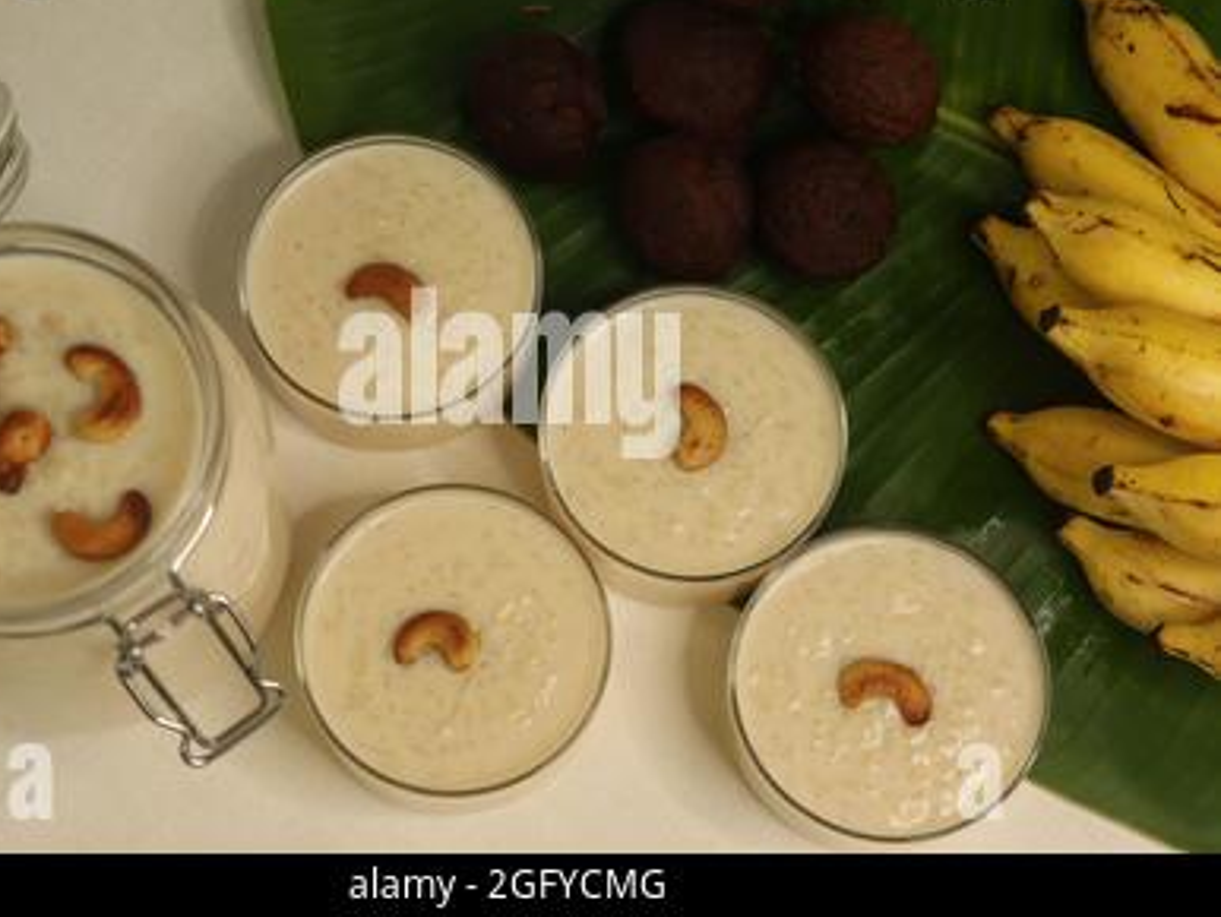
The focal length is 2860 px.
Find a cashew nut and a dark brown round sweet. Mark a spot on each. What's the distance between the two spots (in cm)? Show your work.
Cashew nut: pixel (105, 529), depth ≈ 61.5 cm
Dark brown round sweet: pixel (697, 67), depth ≈ 73.0 cm
Difference across the image ≈ 17.6 cm
Depth difference = 73.0 − 61.5 = 11.5 cm
Distance = √(difference across the image² + depth difference²) = √(17.6² + 11.5²) = 21.0 cm
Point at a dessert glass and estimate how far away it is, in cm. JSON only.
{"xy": [874, 735], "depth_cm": 71.4}
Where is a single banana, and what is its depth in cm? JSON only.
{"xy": [1080, 453], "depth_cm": 72.5}
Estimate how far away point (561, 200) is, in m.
0.751
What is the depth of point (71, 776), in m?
0.724
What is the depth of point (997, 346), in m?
0.748
